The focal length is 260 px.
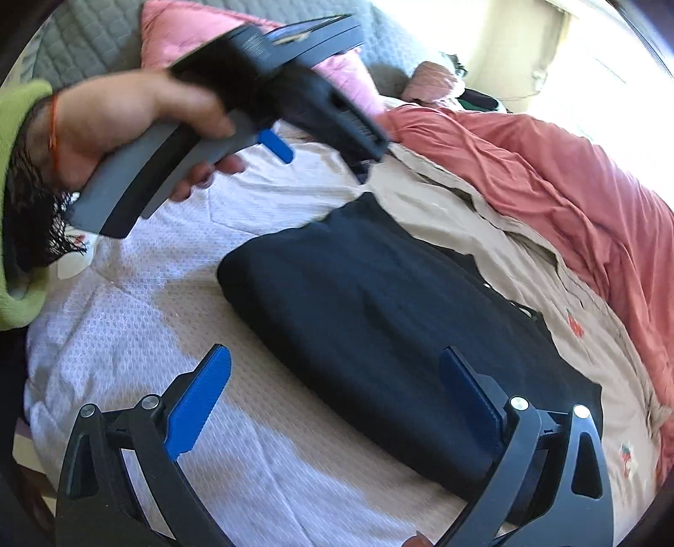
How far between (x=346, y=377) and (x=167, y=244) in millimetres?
177

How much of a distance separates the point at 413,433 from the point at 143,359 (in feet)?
0.53

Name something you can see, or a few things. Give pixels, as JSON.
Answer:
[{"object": "grey padded headboard", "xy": [84, 46]}]

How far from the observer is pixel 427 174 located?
45.4cm

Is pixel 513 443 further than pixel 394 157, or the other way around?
pixel 394 157

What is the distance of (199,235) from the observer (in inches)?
8.16

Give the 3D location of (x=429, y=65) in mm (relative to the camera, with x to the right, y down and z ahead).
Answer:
(400, -890, 763)

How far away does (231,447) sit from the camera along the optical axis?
10.4 centimetres

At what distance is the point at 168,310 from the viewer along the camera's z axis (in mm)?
148

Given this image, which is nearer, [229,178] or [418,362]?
[418,362]

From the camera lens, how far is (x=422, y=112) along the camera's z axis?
1.891 ft

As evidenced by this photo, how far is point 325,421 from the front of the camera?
0.13m

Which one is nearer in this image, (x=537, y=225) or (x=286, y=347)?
(x=286, y=347)

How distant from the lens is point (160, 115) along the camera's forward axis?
0.283 feet

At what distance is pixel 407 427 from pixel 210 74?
0.699 ft

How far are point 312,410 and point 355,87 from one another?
0.71 m

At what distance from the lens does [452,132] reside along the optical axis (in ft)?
1.66

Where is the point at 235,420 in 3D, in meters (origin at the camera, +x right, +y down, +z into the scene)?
(-0.054, 0.077, 0.116)
